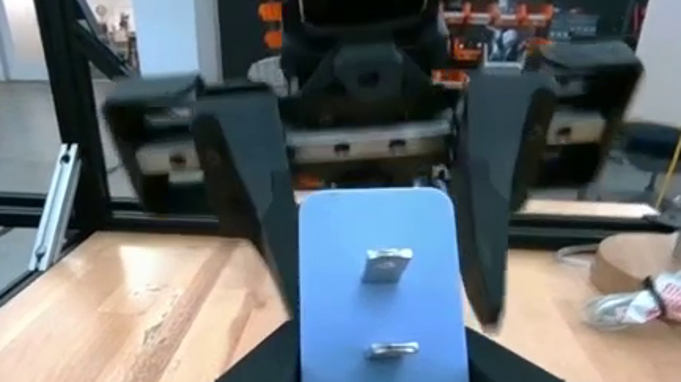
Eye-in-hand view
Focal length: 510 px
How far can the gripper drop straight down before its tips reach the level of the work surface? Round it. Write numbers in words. nineteen centimetres
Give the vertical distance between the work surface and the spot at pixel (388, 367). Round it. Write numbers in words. twenty centimetres
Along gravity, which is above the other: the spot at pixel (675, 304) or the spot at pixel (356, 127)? the spot at pixel (356, 127)
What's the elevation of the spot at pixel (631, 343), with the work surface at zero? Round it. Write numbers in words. zero centimetres
